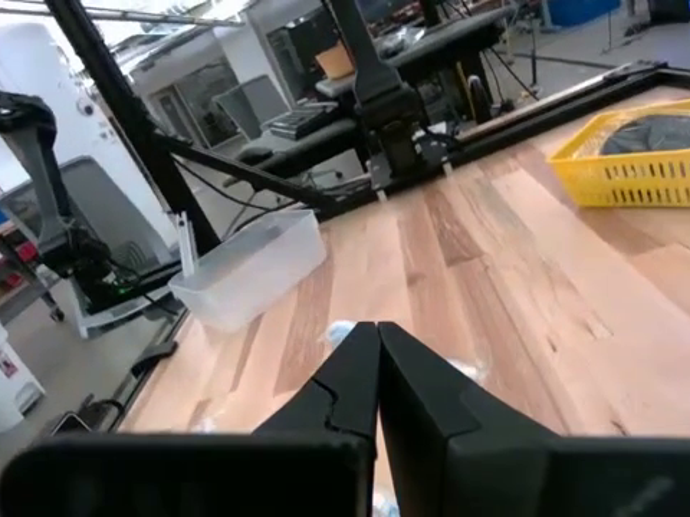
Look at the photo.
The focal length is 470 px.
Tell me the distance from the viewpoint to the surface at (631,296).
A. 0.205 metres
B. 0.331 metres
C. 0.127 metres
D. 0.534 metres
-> B. 0.331 metres
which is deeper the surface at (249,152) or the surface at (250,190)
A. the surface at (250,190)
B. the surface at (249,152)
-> B. the surface at (249,152)
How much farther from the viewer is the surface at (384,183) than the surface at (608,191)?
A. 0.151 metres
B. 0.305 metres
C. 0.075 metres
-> B. 0.305 metres
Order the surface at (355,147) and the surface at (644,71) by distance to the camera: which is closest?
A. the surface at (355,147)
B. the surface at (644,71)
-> B. the surface at (644,71)
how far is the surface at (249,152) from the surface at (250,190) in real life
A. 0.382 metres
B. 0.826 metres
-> A. 0.382 metres
